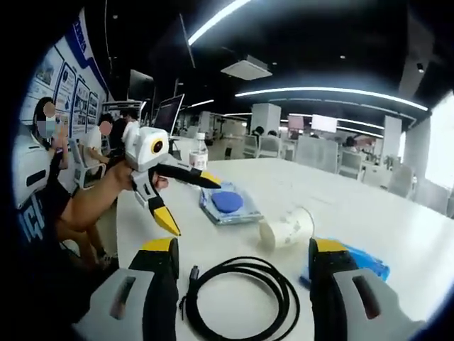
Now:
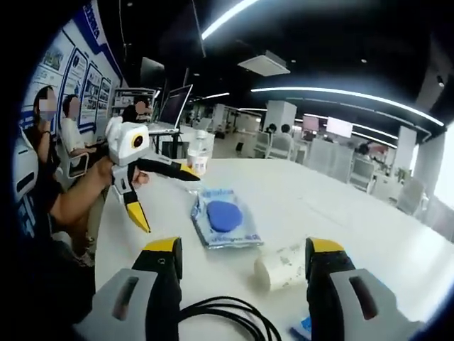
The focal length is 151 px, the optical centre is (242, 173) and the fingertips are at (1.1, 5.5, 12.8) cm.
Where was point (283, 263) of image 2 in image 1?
[282, 222]
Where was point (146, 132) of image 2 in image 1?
[166, 137]
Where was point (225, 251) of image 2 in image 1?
[232, 226]
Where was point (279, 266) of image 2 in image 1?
[280, 224]
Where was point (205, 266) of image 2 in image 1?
[217, 238]
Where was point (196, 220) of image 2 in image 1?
[205, 206]
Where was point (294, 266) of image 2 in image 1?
[291, 223]
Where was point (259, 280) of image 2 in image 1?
[264, 242]
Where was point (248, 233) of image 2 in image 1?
[250, 210]
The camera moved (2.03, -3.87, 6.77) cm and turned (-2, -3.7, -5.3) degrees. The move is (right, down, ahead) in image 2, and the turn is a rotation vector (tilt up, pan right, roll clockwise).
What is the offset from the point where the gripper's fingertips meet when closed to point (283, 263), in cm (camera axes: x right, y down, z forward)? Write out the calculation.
Same point in image 1: (282, 222)
Lens distortion: too large to triangulate
Depth by eye ≈ 16.9 cm
Right of the camera ≈ 5.4 cm
Down from the camera ≈ 11.9 cm
From the fingertips = (right, down, depth) - fingertips = (5.4, 11.9, 16.9) - (1.1, 5.5, 12.8) = (4.3, 6.4, 4.1) cm
Would the fingertips close on that exact spot? no
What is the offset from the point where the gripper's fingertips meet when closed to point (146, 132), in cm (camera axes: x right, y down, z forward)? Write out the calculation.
Same point in image 1: (166, 137)
Lens distortion: too large to triangulate
Depth by eye ≈ 21.8 cm
Right of the camera ≈ -16.8 cm
Down from the camera ≈ -7.1 cm
From the fingertips = (right, down, depth) - fingertips = (-16.8, -7.1, 21.8) - (1.1, 5.5, 12.8) = (-17.9, -12.6, 9.0) cm
Would the fingertips close on that exact spot? no
